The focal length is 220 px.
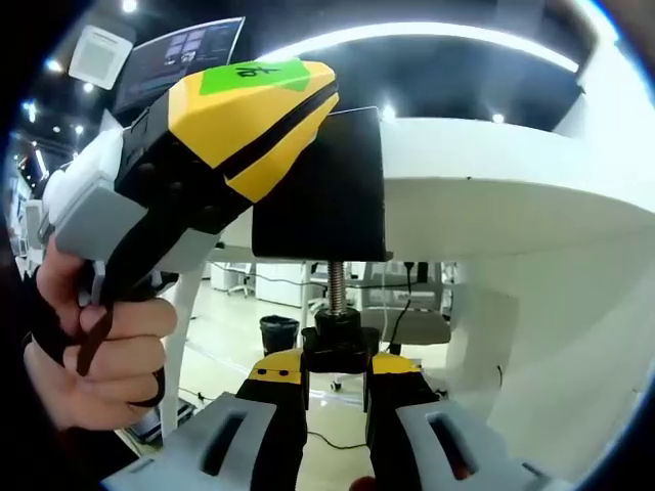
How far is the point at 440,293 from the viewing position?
1152 millimetres

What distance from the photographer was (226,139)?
4.3 centimetres

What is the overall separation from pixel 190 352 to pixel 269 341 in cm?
64.4

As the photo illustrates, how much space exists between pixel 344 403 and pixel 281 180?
1095 millimetres

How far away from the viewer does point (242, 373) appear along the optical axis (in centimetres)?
103.6

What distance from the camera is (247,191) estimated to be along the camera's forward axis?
0.066 meters

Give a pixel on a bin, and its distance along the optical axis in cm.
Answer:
[278, 332], 121.5 cm

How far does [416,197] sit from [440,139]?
1.00 inches

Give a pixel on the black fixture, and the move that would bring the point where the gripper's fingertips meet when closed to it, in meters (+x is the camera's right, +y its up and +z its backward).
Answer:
(325, 183), offset (-0.015, 0.075, 0.060)

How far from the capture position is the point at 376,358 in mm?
89

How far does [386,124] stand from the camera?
6.7 cm

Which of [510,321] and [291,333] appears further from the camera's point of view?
[291,333]

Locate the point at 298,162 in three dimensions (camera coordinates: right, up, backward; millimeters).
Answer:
(-14, 29, -71)

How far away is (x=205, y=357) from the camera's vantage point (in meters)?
1.132

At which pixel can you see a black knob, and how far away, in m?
(338, 343), 0.089 m

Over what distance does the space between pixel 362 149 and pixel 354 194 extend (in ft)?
0.051

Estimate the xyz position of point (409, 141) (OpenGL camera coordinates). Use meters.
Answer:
(0.024, 0.035, -0.064)

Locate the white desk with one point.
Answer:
(491,210)

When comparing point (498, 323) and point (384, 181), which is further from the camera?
point (498, 323)

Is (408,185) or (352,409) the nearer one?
(408,185)

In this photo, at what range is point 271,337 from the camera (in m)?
1.216
